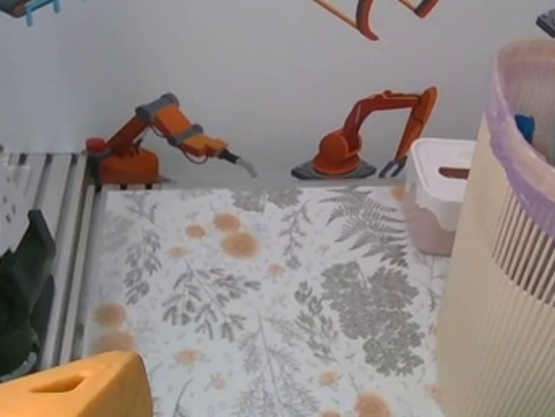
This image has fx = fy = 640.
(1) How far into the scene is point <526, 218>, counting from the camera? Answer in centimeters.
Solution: 41.4 centimeters.
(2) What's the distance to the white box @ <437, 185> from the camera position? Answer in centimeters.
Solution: 71.7 centimeters.
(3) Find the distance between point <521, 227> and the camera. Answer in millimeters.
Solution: 425 millimeters.
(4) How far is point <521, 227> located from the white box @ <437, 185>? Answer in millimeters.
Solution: 295 millimeters.
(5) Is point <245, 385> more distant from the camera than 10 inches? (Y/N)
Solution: Y.
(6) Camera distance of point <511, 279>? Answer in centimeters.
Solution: 45.1 centimeters.
